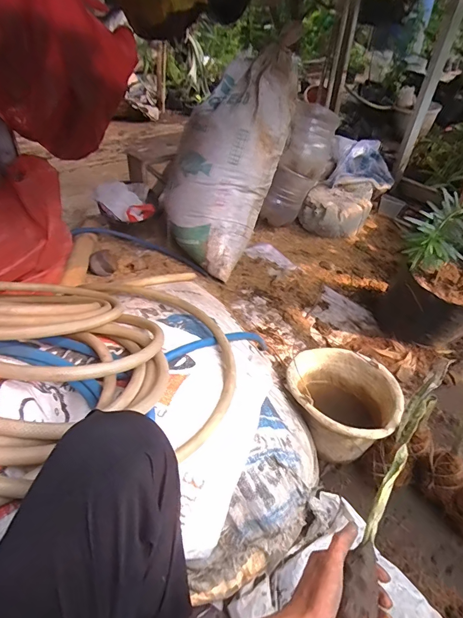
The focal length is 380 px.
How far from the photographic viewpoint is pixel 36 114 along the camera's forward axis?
103.2 centimetres

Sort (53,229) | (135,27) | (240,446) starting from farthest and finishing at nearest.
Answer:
(135,27) → (53,229) → (240,446)

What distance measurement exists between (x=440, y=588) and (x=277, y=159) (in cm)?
121.8

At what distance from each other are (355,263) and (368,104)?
4.448 ft

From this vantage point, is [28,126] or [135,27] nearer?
[28,126]

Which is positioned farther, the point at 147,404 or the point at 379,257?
the point at 379,257

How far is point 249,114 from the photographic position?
1.156 metres

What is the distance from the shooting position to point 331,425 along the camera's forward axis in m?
0.729

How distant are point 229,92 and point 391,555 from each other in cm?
124.2

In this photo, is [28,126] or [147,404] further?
[28,126]

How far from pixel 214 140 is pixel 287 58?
332 millimetres

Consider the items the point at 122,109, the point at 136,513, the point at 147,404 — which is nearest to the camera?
the point at 136,513

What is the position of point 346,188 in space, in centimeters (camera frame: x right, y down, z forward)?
(49.0, -51.5, 160.9)

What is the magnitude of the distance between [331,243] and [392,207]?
0.496 m

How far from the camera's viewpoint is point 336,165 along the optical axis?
167.6 cm

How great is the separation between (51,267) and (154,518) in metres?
0.915

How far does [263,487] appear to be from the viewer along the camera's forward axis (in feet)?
1.988

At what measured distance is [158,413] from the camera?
602mm

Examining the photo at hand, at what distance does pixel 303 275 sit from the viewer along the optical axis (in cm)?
136.9

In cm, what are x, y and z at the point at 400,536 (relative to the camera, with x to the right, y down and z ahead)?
(33.3, 44.7, 74.1)

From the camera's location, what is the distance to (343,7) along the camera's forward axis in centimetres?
160.5

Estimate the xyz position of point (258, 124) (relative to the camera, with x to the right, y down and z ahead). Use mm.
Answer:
(87, -585, 1197)

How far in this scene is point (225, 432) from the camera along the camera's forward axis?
62.1cm
